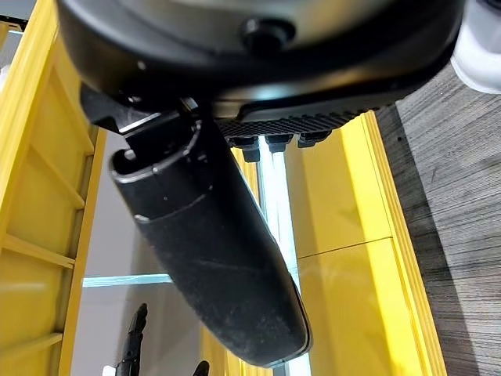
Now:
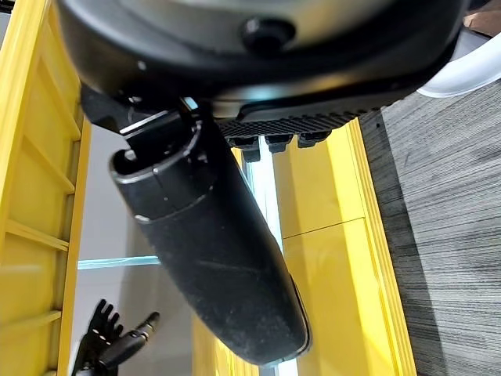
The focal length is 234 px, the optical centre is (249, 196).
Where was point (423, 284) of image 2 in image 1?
[458, 313]
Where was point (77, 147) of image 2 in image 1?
[89, 162]
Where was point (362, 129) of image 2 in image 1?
[384, 142]
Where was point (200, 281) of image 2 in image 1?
on the gripper
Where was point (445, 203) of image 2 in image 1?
[481, 222]
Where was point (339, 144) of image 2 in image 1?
[359, 158]
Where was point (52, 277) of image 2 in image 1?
[54, 297]
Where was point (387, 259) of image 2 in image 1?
[418, 284]
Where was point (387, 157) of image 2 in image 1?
[412, 172]
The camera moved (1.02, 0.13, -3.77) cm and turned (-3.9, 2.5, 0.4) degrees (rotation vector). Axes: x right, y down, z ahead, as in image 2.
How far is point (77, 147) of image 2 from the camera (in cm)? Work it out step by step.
In image 1: (89, 162)
Lens distortion: small
With the camera's turn undone = (89, 162) rotated by (3.9, -2.5, -0.4) degrees = (71, 145)
Shift in x = 71 - 77 = -6 px, too small to triangulate
Estimated depth ~ 72.9 cm
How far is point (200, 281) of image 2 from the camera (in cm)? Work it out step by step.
In image 1: it moves with the camera, so can't triangulate
Estimated depth ~ 7.2 cm
